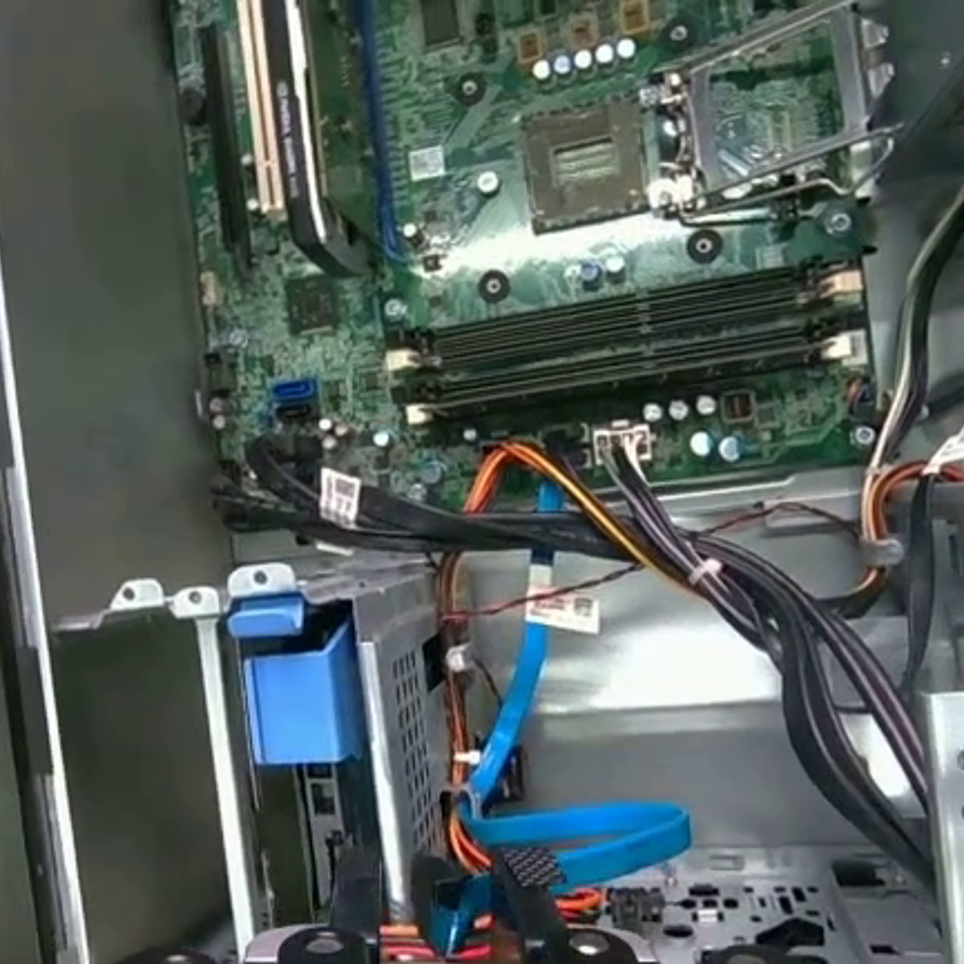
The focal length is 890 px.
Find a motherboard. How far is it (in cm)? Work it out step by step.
Location: (489, 222)
Edges: (199, 253), (864, 253)
Span in the image = 864 - 199 = 665 px
True span ≈ 24.9 cm
Distance = focal length × true span / span in the image = 890 × 24.9 / 665 = 33.3 cm
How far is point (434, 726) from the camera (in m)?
0.269
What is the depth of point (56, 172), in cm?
25.8
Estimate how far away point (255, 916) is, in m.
0.220
